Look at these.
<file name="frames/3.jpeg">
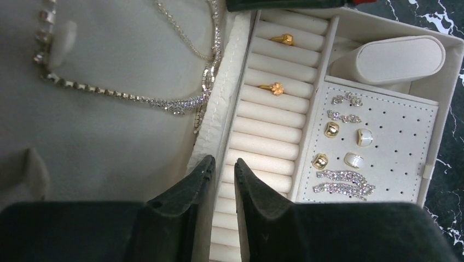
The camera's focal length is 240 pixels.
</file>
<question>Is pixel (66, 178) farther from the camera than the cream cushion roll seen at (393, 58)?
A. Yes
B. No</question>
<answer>A. Yes</answer>
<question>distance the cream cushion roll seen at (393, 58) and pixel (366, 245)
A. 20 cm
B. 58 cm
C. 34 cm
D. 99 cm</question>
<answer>A. 20 cm</answer>
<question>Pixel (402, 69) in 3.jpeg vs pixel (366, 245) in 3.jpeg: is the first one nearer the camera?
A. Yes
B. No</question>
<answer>B. No</answer>
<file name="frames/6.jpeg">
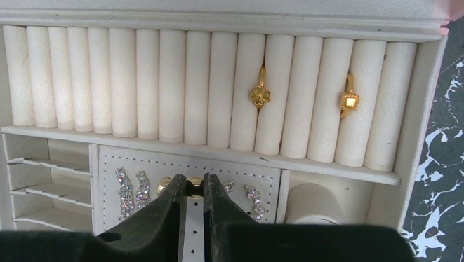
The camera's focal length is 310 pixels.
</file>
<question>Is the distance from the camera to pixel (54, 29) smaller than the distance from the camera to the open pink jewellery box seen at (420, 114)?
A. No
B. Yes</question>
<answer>A. No</answer>
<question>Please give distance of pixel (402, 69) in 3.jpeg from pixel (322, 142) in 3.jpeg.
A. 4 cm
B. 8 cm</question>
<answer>B. 8 cm</answer>
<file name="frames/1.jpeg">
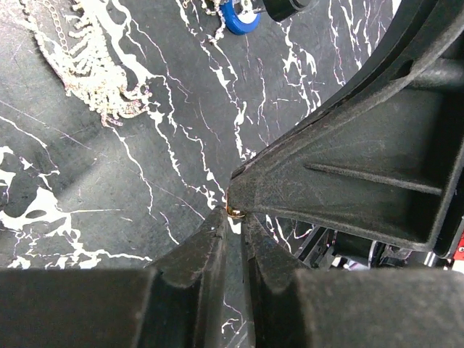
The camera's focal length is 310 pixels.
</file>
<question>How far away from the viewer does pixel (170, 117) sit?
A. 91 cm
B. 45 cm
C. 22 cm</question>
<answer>C. 22 cm</answer>
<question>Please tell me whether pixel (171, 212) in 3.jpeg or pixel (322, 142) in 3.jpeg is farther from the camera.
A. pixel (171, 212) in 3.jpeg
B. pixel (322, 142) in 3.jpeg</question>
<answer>B. pixel (322, 142) in 3.jpeg</answer>
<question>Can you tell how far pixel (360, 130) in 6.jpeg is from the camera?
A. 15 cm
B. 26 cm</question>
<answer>A. 15 cm</answer>
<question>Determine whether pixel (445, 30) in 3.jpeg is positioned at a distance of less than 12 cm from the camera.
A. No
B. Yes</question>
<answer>A. No</answer>
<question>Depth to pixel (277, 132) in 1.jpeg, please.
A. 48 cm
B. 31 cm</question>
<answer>B. 31 cm</answer>
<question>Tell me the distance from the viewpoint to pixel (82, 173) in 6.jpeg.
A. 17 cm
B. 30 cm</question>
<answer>A. 17 cm</answer>
